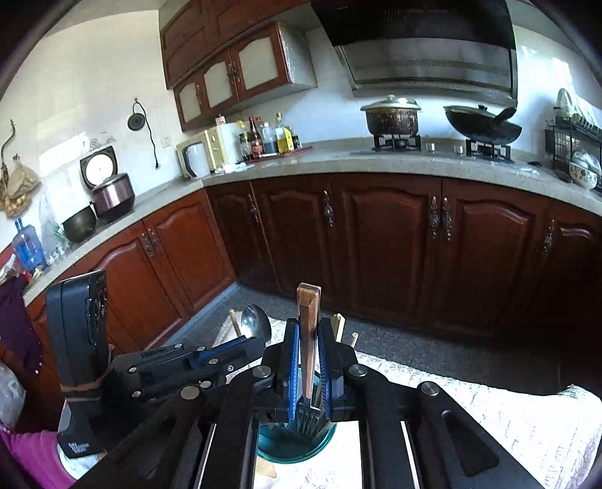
3D dist the lidded pot at (x=391, y=117) to the microwave at (x=201, y=152) (inches)	42
the lidded pot at (x=391, y=117) observed depth (inches)	26
camera-to-spot at pixel (x=388, y=258) distance (inches)	33
depth at the microwave at (x=201, y=152) (inches)	46
